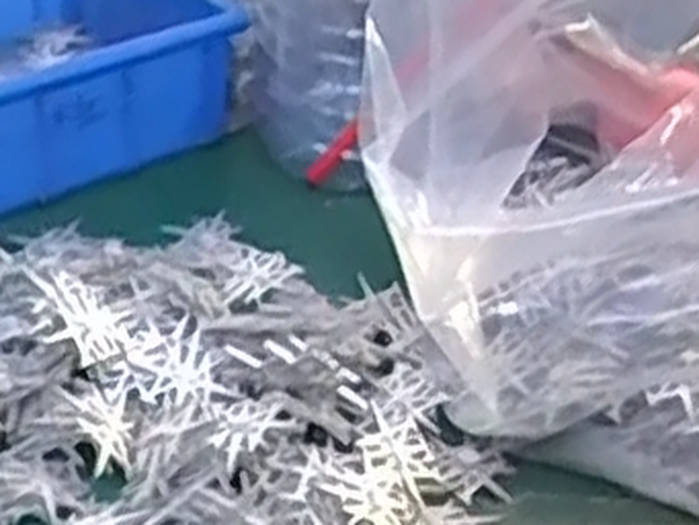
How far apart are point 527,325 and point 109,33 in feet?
1.07

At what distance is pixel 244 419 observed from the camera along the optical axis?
453mm

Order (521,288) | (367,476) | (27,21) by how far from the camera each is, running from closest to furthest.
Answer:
(367,476), (521,288), (27,21)

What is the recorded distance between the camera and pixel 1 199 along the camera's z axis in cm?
58.2

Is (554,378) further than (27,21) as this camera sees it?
No

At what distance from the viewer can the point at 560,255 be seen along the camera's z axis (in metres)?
0.50

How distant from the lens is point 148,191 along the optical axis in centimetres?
63.2

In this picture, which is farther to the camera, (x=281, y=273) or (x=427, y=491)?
(x=281, y=273)

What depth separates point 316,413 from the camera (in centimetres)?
47.2

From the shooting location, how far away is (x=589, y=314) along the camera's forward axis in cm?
49.5

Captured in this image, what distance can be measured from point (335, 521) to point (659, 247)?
0.535ft

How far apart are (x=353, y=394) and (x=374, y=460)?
35 mm

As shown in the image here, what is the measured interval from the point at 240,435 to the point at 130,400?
48mm

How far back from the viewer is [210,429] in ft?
1.48

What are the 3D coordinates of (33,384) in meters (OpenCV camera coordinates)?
(-0.114, 0.044, 0.468)

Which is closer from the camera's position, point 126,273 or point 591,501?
point 591,501

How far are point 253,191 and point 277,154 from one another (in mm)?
27

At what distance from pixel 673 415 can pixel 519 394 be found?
5.5cm

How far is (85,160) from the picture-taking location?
0.61 m

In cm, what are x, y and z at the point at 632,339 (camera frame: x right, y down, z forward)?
(10.3, 2.8, 48.5)

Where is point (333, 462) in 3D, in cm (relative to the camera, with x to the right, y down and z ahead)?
(-0.6, 6.9, 45.1)

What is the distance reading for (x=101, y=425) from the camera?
0.45m

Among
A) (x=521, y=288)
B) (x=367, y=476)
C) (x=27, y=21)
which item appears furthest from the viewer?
(x=27, y=21)
